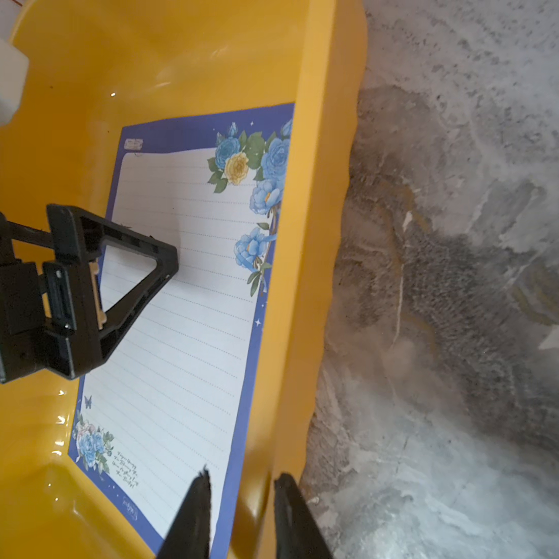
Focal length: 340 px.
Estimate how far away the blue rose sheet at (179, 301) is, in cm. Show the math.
Actual size ≈ 24.1 cm
Opposite edges: (142, 537), (209, 115)
Apparent size = √((209 − 142)² + (537 − 115)²) = 427 px
Depth = focal length × actual size ÷ apparent size = 340 × 24.1 ÷ 427 = 19.2 cm
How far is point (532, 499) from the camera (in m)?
0.11
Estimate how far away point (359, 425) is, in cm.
14.6
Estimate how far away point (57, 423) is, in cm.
26.2
